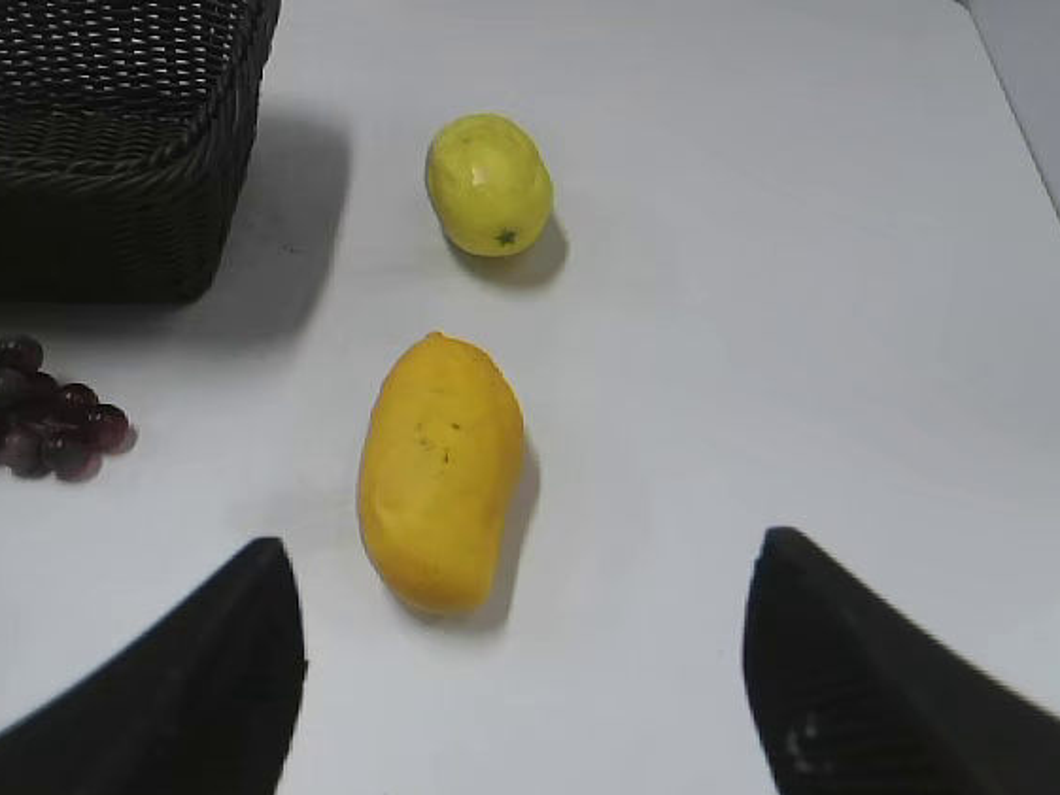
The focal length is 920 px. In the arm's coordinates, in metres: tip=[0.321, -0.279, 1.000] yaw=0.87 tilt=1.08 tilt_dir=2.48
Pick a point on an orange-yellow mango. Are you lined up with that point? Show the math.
Orange-yellow mango: pixel (439, 469)
Where the gripper would land if it went straight down: below the picture
Error right in the picture ≈ -0.038 m
Error up in the picture ≈ 0.125 m
Picture right, in the arm's axes = (cos(yaw), sin(yaw)) = (cos(0.87), sin(0.87)) = (0.645, 0.764)
Picture up, in the arm's axes = (-sin(yaw), cos(yaw)) = (-0.764, 0.645)
Move = error right * picture right + error up * picture up = -0.038 * (0.645, 0.764) + 0.125 * (-0.764, 0.645) = (-0.120, 0.052) m
New position = tip + move = (0.321, -0.279) + (-0.120, 0.052) = (0.201, -0.227) m
Length of the move = sqrt((-0.120)^2 + 0.052^2) = 0.131 m
Lined up (within 0.02 m)? 0.131 >= 0.02, so no
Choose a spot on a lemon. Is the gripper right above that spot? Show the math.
Lemon: pixel (486, 184)
Where the gripper would land if it went straight down: below the picture
Error right in the picture ≈ -0.024 m
Error up in the picture ≈ 0.273 m
Picture right, in the arm's axes = (cos(yaw), sin(yaw)) = (cos(0.87), sin(0.87)) = (0.645, 0.764)
Picture up, in the arm's axes = (-sin(yaw), cos(yaw)) = (-0.764, 0.645)
Move = error right * picture right + error up * picture up = -0.024 * (0.645, 0.764) + 0.273 * (-0.764, 0.645) = (-0.224, 0.158) m
New position = tip + move = (0.321, -0.279) + (-0.224, 0.158) = (0.097, -0.121) m
Length of the move = sqrt((-0.224)^2 + 0.158^2) = 0.274 m
Lined up (within 0.02 m)? 0.274 >= 0.02, so no
